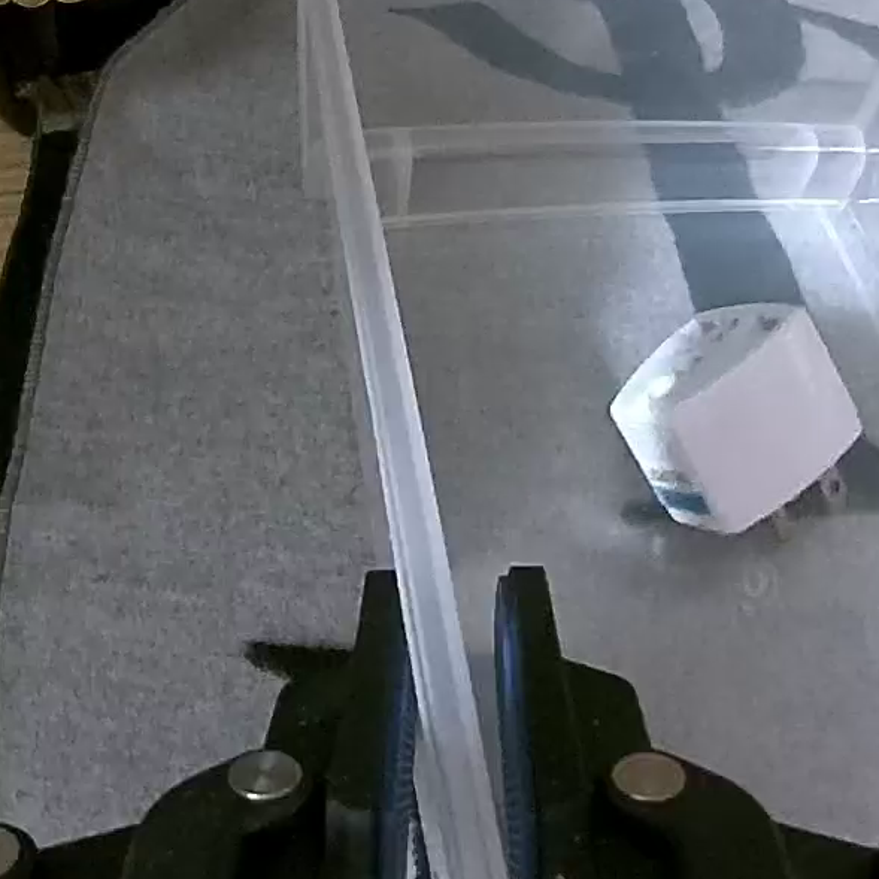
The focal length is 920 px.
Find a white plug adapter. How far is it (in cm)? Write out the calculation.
Pixel: (737, 439)
Endpoints: (638, 467), (831, 362)
Span in the image = √((831 - 638)² + (467 - 362)²) = 220 px
Actual span ≈ 4.2 cm
Depth = focal length × actual span / span in the image = 920 × 4.2 / 220 = 17.6 cm
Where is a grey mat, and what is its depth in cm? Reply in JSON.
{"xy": [163, 327], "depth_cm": 20.2}
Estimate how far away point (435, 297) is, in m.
0.217
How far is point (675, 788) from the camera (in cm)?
7.5
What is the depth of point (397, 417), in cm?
11.3
